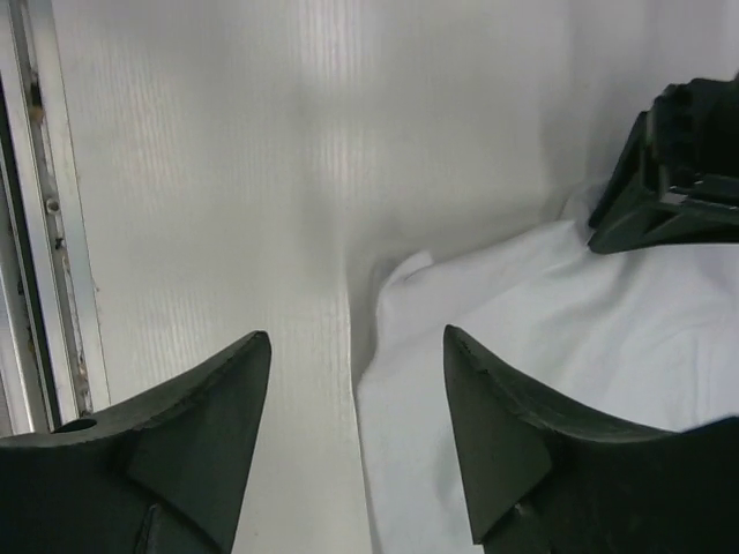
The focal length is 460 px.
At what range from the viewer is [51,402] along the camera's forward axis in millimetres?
267

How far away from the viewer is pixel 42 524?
52mm

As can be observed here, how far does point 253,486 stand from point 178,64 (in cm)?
25.9

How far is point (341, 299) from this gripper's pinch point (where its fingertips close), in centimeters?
13.7

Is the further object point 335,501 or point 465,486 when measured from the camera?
point 335,501

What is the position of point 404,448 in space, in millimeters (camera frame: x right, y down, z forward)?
(22, 114, 309)

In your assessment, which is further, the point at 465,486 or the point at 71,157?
the point at 71,157

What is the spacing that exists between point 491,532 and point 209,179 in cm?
23.2

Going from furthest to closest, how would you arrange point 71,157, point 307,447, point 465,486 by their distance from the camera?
point 307,447, point 71,157, point 465,486

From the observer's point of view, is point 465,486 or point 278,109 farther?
point 278,109

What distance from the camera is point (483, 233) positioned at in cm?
29.4

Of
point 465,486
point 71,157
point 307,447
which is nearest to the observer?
point 465,486

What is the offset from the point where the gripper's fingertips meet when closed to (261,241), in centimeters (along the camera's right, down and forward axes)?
(-6.0, -4.2, 12.2)

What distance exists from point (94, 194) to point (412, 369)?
8.50 inches

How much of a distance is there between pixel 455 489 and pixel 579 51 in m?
0.304

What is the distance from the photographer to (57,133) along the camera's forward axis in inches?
9.57

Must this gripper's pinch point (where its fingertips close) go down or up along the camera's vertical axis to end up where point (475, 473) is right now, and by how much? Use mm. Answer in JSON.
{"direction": "down", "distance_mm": 26}

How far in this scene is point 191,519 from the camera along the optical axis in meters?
0.085

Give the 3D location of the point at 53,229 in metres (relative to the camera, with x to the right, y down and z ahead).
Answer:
(-0.177, -0.028, 0.251)

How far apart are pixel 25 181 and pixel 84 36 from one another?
8.4cm

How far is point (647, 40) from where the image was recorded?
29.3cm

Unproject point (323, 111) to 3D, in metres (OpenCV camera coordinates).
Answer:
(-0.028, -0.098, 0.265)

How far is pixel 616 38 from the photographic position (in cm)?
28.9

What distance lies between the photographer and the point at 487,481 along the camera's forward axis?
9.4 cm

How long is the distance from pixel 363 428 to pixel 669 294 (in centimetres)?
23.8

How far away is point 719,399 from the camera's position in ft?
1.153

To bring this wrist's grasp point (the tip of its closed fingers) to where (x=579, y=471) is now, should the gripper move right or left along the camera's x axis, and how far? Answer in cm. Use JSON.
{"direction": "right", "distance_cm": 2.9}
